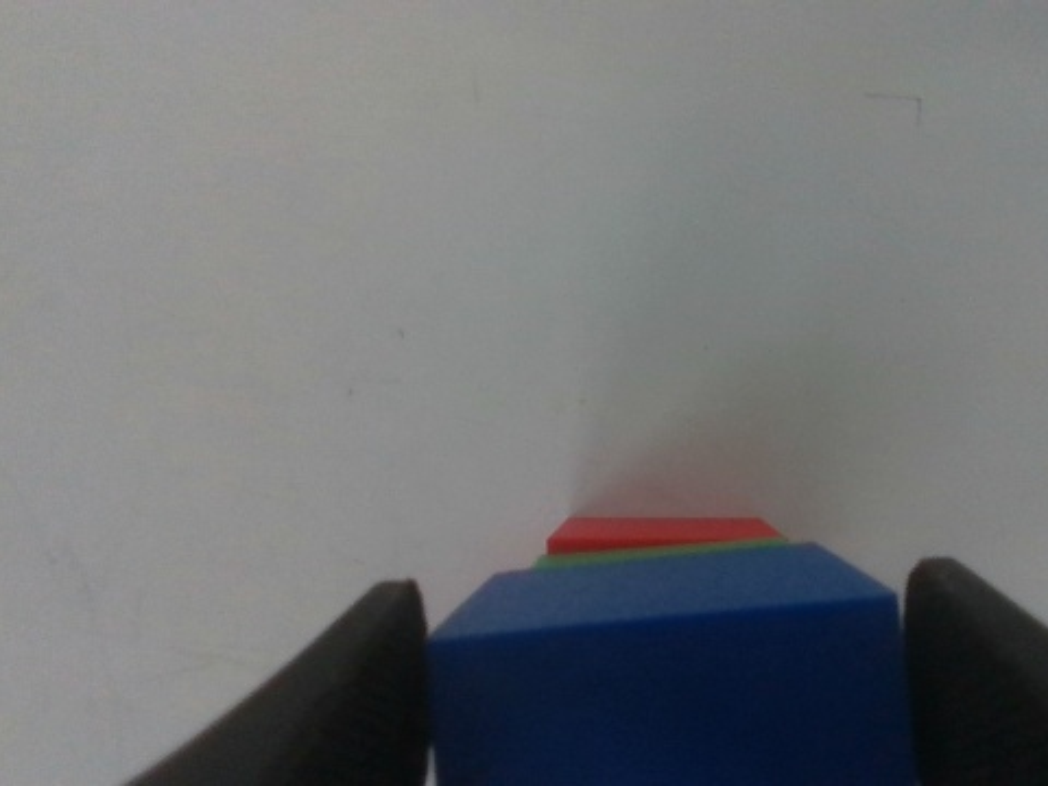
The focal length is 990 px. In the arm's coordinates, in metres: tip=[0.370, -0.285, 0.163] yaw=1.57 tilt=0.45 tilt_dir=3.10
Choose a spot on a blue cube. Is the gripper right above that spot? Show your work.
Blue cube: pixel (669, 688)
Where the gripper would land: (687, 635)
Error right in the image ≈ -0.003 m
Error up in the image ≈ -0.004 m
Image right, in the arm's axes = (cos(yaw), sin(yaw)) = (cos(1.57), sin(1.57)) = (0.001, 1.000)
Image up, in the arm's axes = (-sin(yaw), cos(yaw)) = (-1.000, 0.001)
Move = error right × image right + error up × image up = -0.003 × (0.001, 1.000) + (-0.004) × (-1.000, 0.001) = (0.004, -0.003) m
New position = tip + move = (0.370, -0.285) + (0.004, -0.003) = (0.374, -0.288) m
Distance to move = √(0.004² + (-0.003)²) = 0.005 m
Lined up (within 0.02 m)? 0.005 < 0.02, so yes
